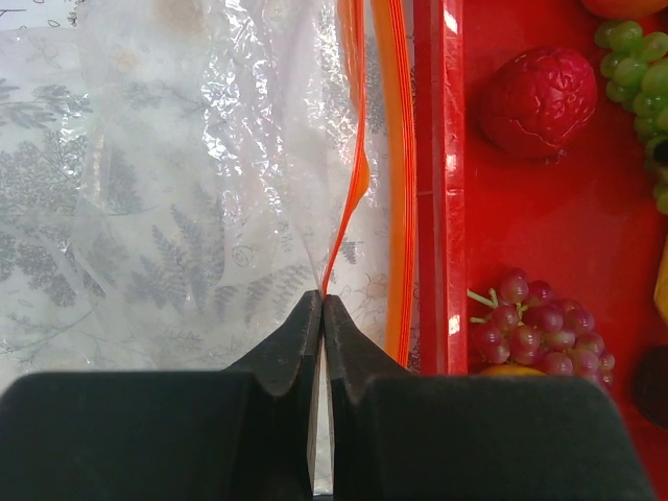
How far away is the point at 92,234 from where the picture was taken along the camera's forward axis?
25.5 cm

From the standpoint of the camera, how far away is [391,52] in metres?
0.270

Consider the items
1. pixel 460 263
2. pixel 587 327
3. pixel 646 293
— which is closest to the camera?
pixel 460 263

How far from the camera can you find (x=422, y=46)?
0.257 m

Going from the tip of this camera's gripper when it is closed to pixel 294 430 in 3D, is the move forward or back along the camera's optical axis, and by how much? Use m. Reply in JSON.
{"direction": "back", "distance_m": 0.101}

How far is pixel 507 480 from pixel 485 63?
320 mm

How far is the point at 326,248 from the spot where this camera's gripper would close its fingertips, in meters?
0.135

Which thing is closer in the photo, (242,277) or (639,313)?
(242,277)

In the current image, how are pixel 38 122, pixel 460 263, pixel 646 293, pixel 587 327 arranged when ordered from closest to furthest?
1. pixel 460 263
2. pixel 38 122
3. pixel 587 327
4. pixel 646 293

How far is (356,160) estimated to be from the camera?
27.6 cm

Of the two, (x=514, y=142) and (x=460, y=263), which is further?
(x=514, y=142)

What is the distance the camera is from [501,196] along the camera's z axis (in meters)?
0.301

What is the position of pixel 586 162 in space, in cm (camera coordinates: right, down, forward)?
(20.1, -7.1, 31.2)

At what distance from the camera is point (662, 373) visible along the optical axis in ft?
1.024

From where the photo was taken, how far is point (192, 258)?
0.268m

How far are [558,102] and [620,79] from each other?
0.099 metres

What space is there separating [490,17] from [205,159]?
0.734 feet

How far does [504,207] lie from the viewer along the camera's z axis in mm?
302

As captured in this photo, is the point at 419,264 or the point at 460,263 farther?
the point at 419,264

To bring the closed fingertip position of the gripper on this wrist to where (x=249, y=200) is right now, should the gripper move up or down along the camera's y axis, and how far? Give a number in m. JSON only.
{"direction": "up", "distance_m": 0.053}

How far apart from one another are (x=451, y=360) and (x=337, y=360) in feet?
0.534

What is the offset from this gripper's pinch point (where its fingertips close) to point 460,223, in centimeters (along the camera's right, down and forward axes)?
(7.3, -3.4, 6.9)

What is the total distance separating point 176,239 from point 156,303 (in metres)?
0.044

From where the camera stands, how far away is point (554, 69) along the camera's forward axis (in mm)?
232

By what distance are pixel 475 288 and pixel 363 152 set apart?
13.0 cm

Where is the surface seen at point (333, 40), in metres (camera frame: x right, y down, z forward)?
(0.005, -0.143, 0.272)

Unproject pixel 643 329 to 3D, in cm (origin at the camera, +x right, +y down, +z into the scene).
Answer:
(26.5, 6.2, 33.7)
